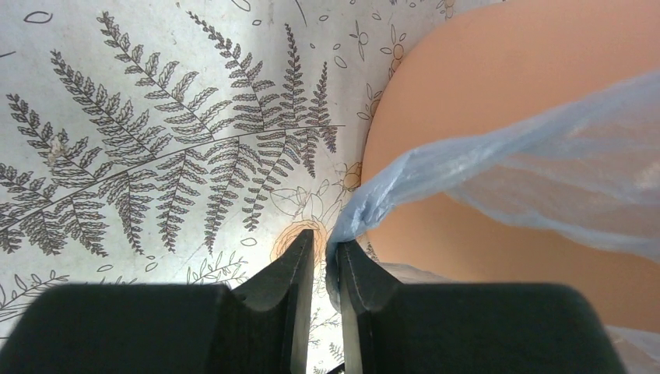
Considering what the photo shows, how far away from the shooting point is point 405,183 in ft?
0.517

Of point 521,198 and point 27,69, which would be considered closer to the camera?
point 27,69

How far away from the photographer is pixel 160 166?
0.437 ft

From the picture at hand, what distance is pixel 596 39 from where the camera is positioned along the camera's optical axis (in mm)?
119

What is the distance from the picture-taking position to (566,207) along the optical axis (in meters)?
0.123

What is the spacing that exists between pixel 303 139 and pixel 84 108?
94 millimetres

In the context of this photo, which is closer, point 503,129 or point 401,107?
point 503,129

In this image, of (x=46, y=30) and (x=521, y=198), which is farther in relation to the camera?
(x=521, y=198)

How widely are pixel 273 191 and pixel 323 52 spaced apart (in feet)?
0.245

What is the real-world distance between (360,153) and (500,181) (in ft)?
0.291

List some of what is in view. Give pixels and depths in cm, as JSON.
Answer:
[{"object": "bin wall", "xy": [498, 86], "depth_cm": 14.0}, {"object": "bag", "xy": [498, 164], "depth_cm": 14.1}]

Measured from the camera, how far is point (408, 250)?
0.175 m

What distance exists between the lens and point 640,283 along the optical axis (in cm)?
10.6

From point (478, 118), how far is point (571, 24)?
0.151ft

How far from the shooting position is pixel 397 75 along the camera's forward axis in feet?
0.646

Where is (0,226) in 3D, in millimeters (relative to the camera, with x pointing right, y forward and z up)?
(-106, 107, -11)

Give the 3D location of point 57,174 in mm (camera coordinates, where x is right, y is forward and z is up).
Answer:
(-93, 112, 5)

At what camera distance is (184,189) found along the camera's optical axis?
14.2cm
